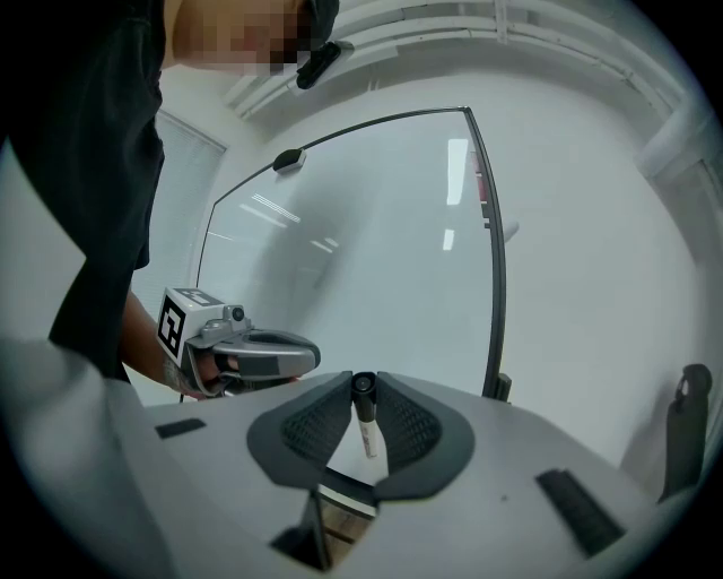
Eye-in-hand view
the surface at (267, 260) depth estimate ... 46 centimeters
the surface at (377, 178) depth ... 33 centimeters
distance from camera to the surface at (389, 386) ... 9 centimeters
sensor-to-surface at (491, 368) distance ... 21 centimeters
